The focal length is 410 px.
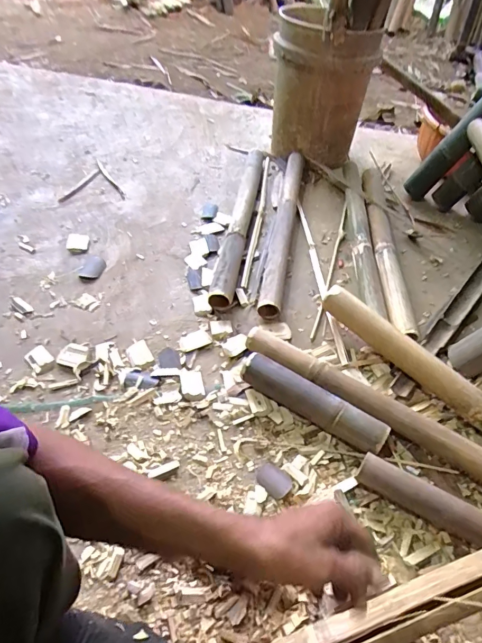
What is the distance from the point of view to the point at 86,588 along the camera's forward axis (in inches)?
21.39

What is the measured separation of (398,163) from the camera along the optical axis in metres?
1.309

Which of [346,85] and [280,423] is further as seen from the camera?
[346,85]

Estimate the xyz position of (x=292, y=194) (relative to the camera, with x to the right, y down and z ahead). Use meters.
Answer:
(0.138, -0.339, 1.099)

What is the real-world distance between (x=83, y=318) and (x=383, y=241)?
2.282ft

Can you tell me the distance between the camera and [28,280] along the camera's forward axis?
2.961 ft

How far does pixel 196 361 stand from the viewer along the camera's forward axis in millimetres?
782

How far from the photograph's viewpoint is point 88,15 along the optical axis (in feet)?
6.875

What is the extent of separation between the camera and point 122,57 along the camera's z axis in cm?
210.8

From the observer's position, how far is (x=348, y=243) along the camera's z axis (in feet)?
3.320

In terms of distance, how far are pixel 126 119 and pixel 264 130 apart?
0.470 m

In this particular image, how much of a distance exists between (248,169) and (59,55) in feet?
5.291

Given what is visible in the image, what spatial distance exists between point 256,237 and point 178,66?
1.518 meters

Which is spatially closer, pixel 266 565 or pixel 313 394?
pixel 266 565

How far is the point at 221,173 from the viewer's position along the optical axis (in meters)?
1.234

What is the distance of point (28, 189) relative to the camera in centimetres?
112.8

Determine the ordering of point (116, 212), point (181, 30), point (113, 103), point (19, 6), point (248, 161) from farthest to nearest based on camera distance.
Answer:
point (181, 30)
point (19, 6)
point (113, 103)
point (248, 161)
point (116, 212)

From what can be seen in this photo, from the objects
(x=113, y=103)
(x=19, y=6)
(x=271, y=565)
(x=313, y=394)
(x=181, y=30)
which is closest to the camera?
(x=271, y=565)

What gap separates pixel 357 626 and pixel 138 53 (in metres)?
2.568

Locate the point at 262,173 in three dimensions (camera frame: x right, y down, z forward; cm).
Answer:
(6.4, -42.9, 120.1)

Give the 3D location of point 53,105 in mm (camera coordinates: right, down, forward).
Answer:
(-636, -731, 1441)

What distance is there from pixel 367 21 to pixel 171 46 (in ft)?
5.159

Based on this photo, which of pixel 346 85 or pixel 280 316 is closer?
pixel 280 316
